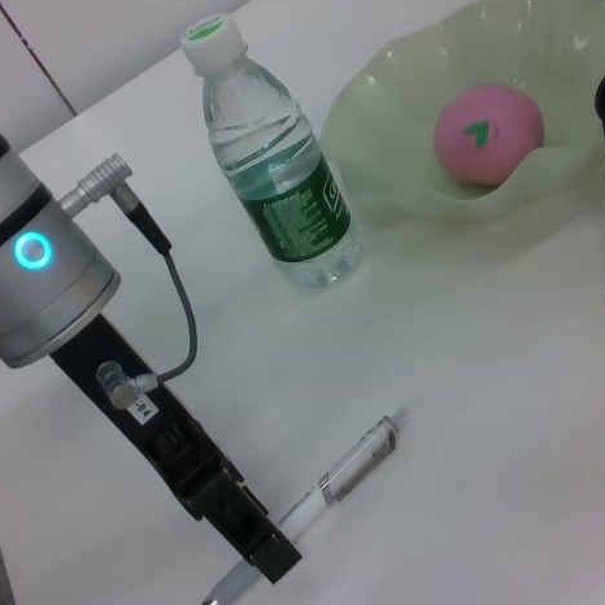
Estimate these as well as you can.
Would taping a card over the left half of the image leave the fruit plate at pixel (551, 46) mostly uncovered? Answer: yes
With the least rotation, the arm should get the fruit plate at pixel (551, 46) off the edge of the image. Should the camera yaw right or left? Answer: left
